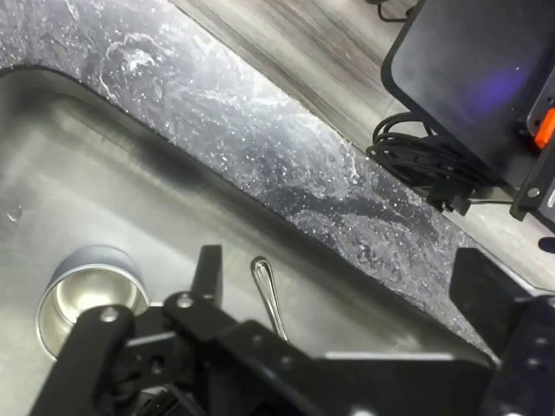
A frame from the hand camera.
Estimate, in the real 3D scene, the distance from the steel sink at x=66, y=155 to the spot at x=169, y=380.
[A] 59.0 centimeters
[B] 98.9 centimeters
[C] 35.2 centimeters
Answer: C
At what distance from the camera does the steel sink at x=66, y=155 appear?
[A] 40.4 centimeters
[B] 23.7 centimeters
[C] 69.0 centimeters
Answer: A
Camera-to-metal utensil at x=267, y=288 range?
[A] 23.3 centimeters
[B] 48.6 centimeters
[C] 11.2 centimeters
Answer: B
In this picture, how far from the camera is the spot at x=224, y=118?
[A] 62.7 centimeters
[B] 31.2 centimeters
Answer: B
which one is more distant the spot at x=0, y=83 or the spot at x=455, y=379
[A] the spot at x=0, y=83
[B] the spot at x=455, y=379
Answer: A
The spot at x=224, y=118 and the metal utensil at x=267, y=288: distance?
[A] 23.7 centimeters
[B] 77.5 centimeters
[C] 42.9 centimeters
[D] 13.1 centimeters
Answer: A
